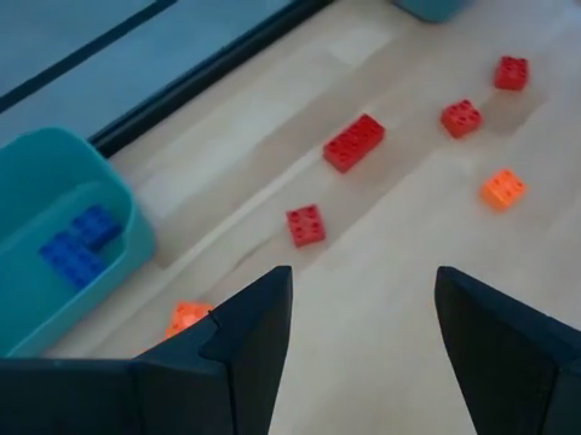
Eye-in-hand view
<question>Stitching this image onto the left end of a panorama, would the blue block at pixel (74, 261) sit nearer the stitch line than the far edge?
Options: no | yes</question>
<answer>no</answer>
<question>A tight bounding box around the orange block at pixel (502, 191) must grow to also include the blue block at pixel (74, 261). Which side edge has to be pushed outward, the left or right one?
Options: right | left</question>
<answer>left</answer>
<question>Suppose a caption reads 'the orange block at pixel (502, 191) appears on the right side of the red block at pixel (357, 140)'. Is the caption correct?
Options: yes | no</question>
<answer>yes</answer>
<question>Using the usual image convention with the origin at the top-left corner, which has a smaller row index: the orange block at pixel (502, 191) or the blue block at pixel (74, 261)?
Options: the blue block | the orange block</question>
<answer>the orange block</answer>
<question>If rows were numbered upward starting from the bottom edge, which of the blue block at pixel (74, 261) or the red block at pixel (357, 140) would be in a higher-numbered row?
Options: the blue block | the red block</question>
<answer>the red block</answer>
